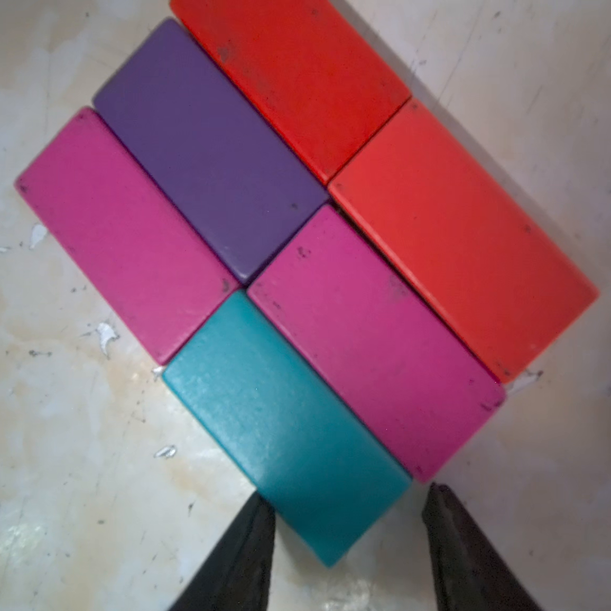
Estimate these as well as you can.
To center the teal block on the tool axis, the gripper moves 1.7 centimetres left and 2.6 centimetres up.
